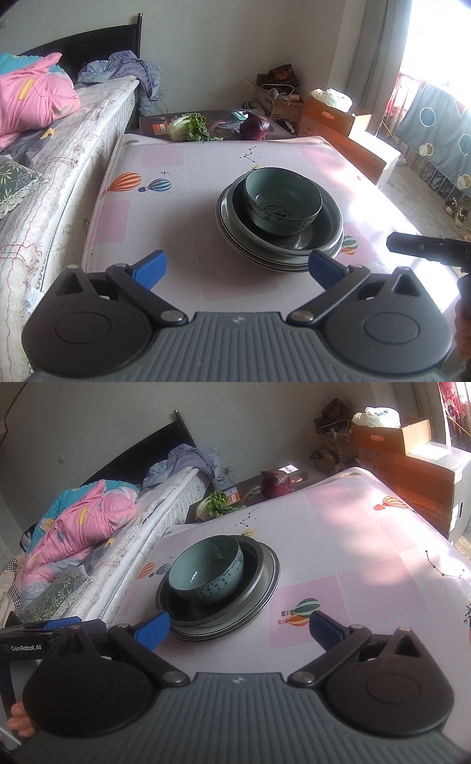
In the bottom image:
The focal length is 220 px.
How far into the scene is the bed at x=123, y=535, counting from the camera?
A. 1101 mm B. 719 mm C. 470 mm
B.
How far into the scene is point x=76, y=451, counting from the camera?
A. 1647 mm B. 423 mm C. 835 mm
A.
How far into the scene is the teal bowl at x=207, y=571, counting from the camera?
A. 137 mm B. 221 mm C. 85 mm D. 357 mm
D.
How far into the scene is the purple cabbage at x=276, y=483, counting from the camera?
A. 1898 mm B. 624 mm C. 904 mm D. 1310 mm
B.
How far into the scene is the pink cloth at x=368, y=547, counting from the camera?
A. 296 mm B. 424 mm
A.
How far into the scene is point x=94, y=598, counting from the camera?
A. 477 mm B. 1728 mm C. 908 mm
A.
